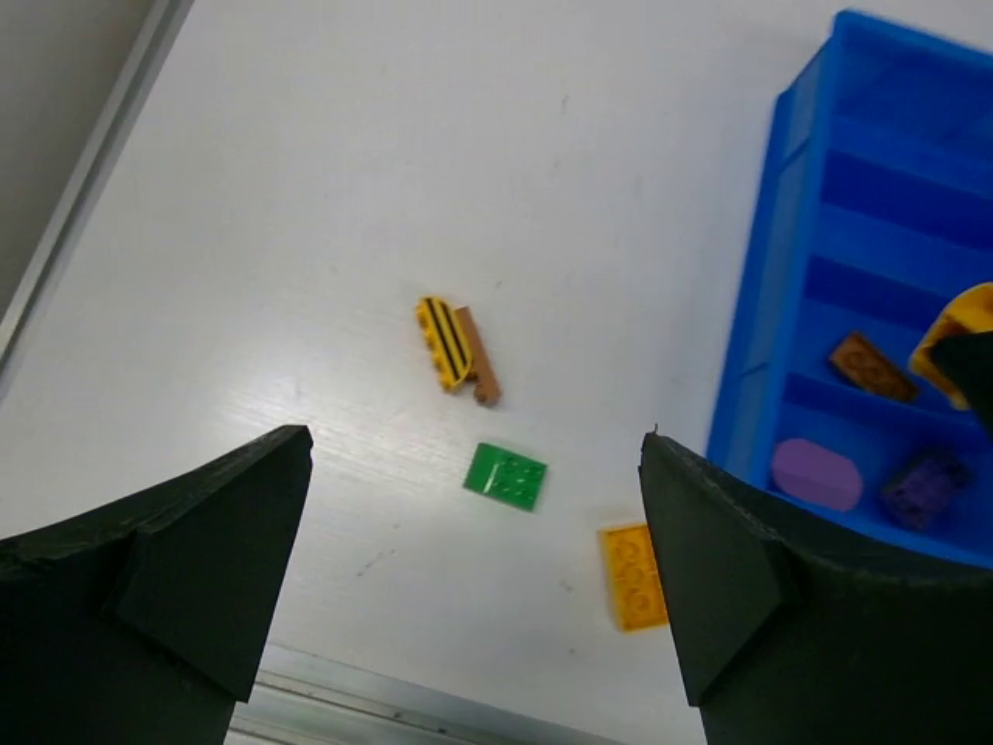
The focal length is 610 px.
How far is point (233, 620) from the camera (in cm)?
10.8
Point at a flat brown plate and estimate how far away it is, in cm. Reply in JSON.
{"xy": [869, 367], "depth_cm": 42.9}
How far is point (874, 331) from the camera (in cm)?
44.9
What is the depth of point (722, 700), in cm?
9.6
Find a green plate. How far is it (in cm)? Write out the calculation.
Position in the image: (506, 477)
Opposite edges: (471, 463), (540, 489)
Size in the image = sqrt((540 - 471)^2 + (489 - 463)^2) = 74 px
Real size: about 4.7 cm
Depth = focal length * real size / size in the image = 610 * 4.7 / 74 = 38.7 cm
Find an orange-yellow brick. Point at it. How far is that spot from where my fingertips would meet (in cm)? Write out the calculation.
Where the fingertips would meet: at (471, 446), depth: about 14.9 cm
Orange-yellow brick: at (633, 575), depth: about 38.7 cm
Ahead = object depth - fingertip depth = 38.7 - 14.9 = 23.8 cm
Right of the fingertips: about 9.3 cm
Down from the fingertips: about 10.9 cm
Distance = sqrt(ahead^2 + right^2 + down^2) = sqrt(23.8^2 + 9.3^2 + 10.9^2) = 27.8 cm
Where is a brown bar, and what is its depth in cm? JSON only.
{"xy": [483, 370], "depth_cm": 39.2}
